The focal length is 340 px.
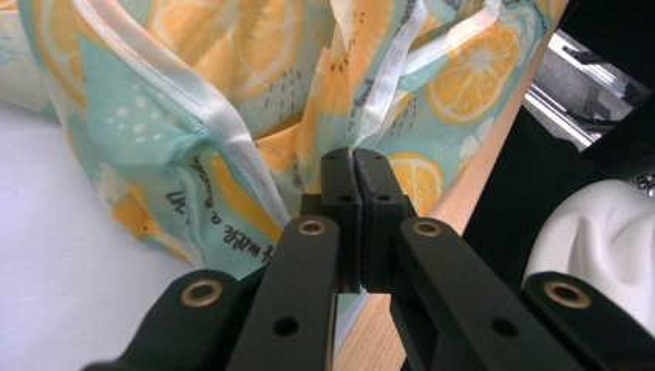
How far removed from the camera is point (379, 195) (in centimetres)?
8.5

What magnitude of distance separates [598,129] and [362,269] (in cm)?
205.5

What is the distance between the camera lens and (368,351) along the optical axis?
132 mm

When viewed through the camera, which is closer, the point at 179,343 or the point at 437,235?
the point at 179,343

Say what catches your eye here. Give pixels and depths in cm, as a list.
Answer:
- cloth (156,93): 9.0 cm

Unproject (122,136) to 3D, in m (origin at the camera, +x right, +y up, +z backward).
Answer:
(-0.056, 0.013, -0.091)

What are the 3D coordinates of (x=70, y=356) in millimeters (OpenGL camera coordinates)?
(-94, -63, -122)

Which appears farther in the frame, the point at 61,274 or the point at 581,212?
the point at 581,212

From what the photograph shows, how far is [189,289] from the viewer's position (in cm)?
6.0

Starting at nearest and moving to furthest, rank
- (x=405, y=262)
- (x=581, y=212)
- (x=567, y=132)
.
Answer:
(x=405, y=262), (x=581, y=212), (x=567, y=132)

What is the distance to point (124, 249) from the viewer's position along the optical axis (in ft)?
0.461

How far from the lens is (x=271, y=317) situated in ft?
0.173

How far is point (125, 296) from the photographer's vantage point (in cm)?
13.4

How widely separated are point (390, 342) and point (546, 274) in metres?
0.090

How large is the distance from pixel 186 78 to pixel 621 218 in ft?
1.103

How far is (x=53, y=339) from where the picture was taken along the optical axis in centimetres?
12.3

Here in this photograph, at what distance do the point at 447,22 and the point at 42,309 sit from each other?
0.208 m

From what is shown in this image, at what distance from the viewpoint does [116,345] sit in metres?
0.127
